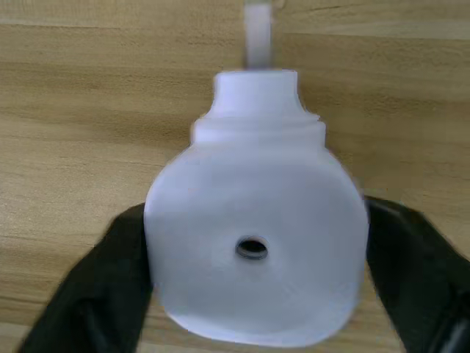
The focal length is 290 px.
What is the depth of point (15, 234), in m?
0.134
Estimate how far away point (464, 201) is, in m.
0.108
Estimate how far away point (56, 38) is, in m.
0.106
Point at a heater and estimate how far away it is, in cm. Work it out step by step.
Location: (253, 246)
Opposite edges: (147, 195), (367, 217)
Size in the image = √((367 − 147)² + (217 − 195)²) = 221 px
Actual size ≈ 5.7 cm
Distance = focal length × actual size / size in the image = 290 × 5.7 / 221 = 7.5 cm
